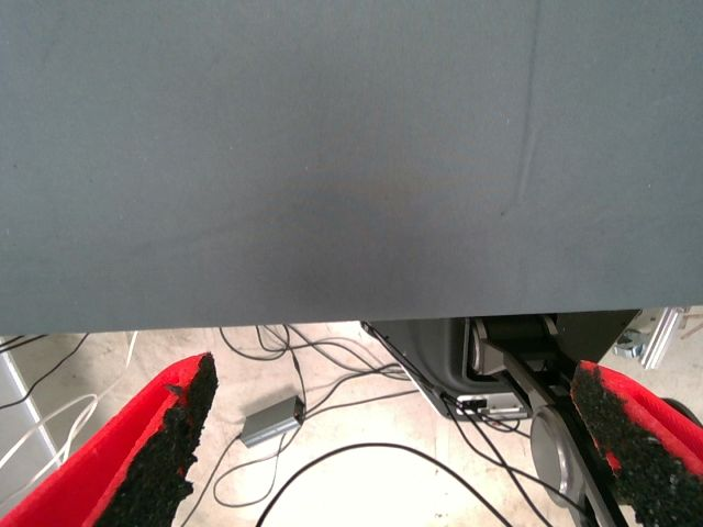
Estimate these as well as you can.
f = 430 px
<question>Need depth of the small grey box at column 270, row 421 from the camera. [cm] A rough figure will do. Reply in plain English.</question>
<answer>The estimated depth of the small grey box at column 270, row 421 from the camera is 143 centimetres.</answer>
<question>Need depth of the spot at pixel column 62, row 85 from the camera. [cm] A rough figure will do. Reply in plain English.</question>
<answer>The estimated depth of the spot at pixel column 62, row 85 from the camera is 21 centimetres.</answer>
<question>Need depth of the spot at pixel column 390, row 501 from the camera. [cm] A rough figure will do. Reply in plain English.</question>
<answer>The estimated depth of the spot at pixel column 390, row 501 from the camera is 171 centimetres.</answer>
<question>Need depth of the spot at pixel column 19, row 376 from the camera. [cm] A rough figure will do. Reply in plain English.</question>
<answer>The estimated depth of the spot at pixel column 19, row 376 from the camera is 100 centimetres.</answer>
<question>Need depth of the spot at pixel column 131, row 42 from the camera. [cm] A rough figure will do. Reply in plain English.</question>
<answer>The estimated depth of the spot at pixel column 131, row 42 from the camera is 20 centimetres.</answer>
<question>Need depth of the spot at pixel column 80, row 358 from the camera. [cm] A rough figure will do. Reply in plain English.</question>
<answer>The estimated depth of the spot at pixel column 80, row 358 from the camera is 142 centimetres.</answer>
